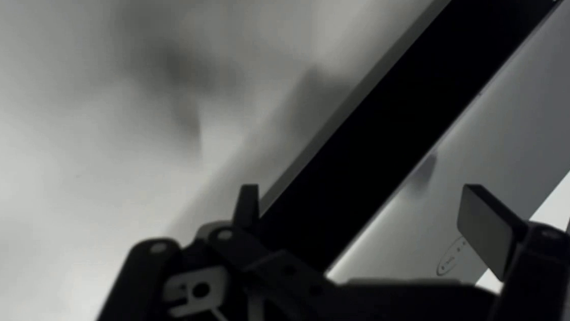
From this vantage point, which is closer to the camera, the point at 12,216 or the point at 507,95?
the point at 12,216

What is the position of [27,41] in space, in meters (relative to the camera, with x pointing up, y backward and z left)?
(0.039, -0.122, 0.084)

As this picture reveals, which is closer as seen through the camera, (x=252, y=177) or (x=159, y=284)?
(x=159, y=284)

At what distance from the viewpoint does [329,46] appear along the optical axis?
179 millimetres

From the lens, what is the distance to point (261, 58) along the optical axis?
0.543ft

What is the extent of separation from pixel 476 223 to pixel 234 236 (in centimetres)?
9.4

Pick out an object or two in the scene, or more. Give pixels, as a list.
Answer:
- lid (446, 190)

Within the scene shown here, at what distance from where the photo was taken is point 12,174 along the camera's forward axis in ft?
0.449

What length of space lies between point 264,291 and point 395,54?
0.154 metres

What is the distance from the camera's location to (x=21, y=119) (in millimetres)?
130

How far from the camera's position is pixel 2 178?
13.6cm

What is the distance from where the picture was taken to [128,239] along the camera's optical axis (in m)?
0.171

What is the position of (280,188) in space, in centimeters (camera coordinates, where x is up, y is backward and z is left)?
(-1.5, -20.0, 0.2)

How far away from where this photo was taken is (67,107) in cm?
13.5

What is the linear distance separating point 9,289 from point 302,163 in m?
0.139

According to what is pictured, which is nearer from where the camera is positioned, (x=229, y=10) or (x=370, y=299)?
(x=370, y=299)

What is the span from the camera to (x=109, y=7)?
130mm

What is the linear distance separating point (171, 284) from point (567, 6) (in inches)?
9.78
